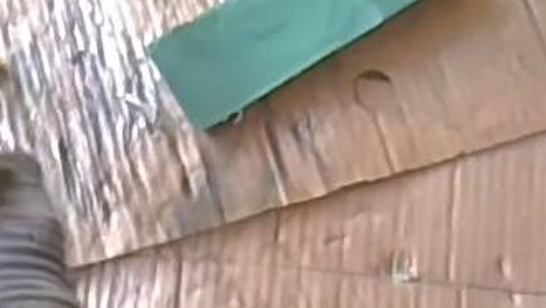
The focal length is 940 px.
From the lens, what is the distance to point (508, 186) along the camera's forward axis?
1.736 ft

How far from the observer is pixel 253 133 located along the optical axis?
0.527 metres

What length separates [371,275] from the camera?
52.3cm

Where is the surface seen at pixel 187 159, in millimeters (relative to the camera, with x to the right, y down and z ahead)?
(-48, 3, 524)

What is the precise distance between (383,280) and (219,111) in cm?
12.9

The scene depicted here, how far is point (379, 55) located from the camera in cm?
53.3

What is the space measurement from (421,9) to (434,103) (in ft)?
0.178

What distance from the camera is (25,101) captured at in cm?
52.9

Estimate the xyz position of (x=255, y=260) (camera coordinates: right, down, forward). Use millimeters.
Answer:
(-10, 59, 524)

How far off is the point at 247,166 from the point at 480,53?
0.145 meters

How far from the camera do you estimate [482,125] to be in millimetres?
528

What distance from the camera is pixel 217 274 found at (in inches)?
20.58

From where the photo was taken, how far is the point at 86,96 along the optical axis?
0.530 meters

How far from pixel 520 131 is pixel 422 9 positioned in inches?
3.42

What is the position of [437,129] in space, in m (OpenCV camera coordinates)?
(0.092, -0.014, 0.529)

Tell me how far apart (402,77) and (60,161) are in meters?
0.199

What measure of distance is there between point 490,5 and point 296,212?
0.160 metres

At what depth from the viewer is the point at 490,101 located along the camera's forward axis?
527mm
